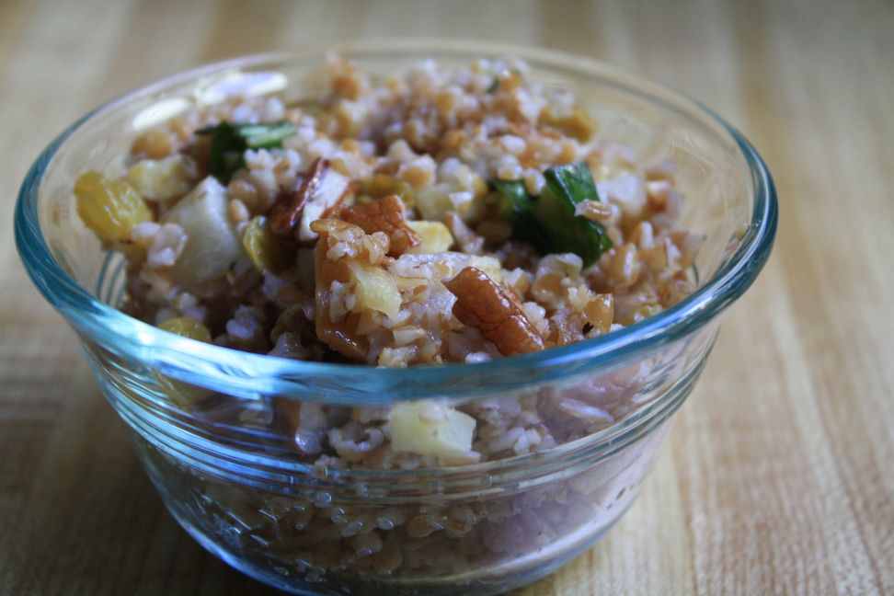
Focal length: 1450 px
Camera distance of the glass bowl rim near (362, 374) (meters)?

Estimated at 0.193 m.

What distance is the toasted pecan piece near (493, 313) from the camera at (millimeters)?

209 mm.

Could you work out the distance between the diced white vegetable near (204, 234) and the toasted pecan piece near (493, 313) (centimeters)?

Close to 5.3 cm.

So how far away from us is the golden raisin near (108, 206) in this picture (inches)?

The camera is 9.3 in from the golden raisin near (108, 206).

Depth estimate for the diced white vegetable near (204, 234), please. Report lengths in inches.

Somewhere near 9.1 in.

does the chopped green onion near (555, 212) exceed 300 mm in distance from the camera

No

